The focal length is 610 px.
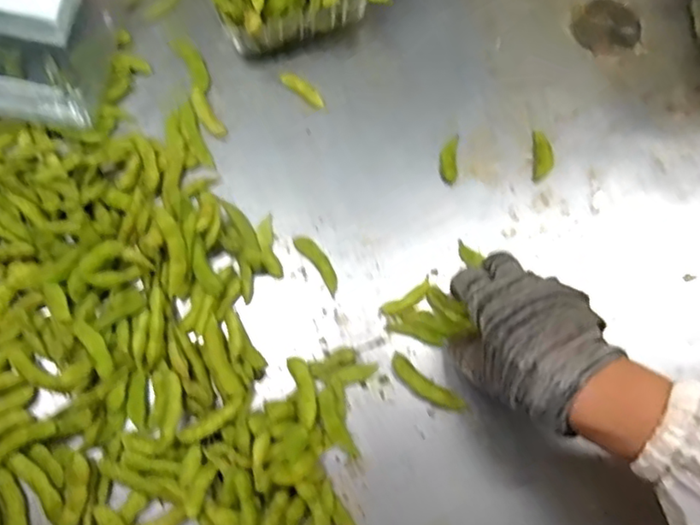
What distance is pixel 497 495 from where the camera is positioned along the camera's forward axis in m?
0.417

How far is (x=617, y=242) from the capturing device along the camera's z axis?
47.3 centimetres

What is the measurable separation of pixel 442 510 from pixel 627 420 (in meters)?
0.142

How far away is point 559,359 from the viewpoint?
0.353 m

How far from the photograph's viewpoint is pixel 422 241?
47.6 centimetres

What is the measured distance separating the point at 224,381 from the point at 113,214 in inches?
6.20

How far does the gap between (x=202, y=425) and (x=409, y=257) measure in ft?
0.640

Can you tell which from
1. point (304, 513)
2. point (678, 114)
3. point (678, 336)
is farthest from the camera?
point (678, 114)

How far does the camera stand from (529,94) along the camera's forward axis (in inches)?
20.32

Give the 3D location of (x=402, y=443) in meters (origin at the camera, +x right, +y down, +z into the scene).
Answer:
(0.036, 0.126, 0.428)

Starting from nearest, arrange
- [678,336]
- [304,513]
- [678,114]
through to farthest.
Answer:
1. [304,513]
2. [678,336]
3. [678,114]

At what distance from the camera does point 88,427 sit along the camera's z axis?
1.340 ft

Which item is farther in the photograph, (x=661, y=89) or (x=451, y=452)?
(x=661, y=89)

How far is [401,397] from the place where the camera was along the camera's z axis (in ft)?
1.431

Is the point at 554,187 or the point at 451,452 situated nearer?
the point at 451,452

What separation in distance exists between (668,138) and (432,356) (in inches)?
10.41

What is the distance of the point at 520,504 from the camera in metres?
0.415

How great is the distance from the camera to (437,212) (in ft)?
1.585

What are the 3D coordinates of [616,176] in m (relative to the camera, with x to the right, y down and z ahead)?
(0.209, -0.067, 0.493)

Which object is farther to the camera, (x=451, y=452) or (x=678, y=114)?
(x=678, y=114)

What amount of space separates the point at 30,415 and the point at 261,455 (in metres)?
0.171

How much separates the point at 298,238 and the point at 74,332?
175 mm

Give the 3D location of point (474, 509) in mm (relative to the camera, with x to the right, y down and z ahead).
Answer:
(83, 165, 414)
